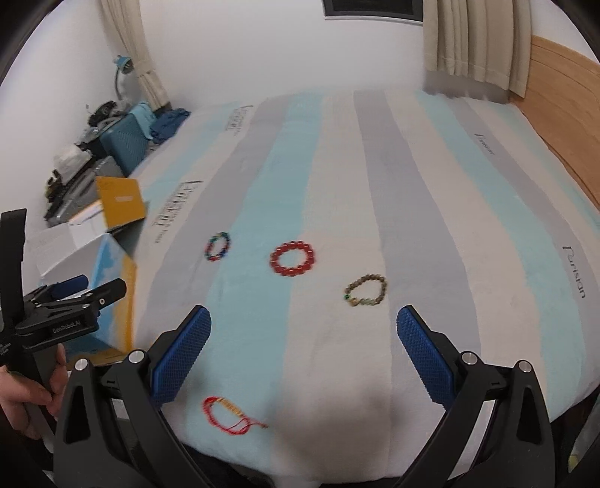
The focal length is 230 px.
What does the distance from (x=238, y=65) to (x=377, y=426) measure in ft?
4.61

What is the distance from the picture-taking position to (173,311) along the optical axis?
1.149 ft

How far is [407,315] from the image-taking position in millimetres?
101

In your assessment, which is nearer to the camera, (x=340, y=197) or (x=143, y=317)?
(x=143, y=317)

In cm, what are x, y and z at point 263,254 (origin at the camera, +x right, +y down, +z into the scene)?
(-7.7, 1.7, 41.1)

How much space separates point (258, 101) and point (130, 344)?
44.27 inches

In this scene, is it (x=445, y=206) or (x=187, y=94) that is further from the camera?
(x=187, y=94)

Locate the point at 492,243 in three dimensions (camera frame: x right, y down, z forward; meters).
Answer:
(0.371, -0.002, 0.349)

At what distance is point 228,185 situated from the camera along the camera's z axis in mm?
589

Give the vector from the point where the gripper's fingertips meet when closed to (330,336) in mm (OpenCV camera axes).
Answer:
(32, 90, 173)

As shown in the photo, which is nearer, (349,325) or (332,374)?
(332,374)

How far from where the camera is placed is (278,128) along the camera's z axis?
2.592 ft

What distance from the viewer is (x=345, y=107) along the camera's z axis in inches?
32.74

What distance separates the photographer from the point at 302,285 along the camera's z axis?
0.36m

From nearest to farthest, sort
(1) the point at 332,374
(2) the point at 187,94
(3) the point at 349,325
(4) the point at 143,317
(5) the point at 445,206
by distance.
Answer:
(1) the point at 332,374
(3) the point at 349,325
(4) the point at 143,317
(5) the point at 445,206
(2) the point at 187,94

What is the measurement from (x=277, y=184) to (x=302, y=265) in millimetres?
257

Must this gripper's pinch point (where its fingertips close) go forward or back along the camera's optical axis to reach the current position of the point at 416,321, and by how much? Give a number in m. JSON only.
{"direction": "back", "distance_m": 0.037}

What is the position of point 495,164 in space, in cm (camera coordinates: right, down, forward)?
(60.8, -25.7, 52.1)

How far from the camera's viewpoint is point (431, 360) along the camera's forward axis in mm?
72

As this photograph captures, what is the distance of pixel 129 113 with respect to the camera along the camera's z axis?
81.0 cm

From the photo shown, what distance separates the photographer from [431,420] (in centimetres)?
20.1

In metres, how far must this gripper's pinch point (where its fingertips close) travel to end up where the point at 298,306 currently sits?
0.22

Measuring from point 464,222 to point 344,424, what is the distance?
426 mm

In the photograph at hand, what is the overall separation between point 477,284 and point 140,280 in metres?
0.66

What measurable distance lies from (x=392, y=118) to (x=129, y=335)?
101.9cm

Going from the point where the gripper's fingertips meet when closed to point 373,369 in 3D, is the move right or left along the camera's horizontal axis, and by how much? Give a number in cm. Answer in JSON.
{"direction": "right", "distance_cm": 8.8}

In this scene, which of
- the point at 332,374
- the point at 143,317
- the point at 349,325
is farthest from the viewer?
the point at 143,317
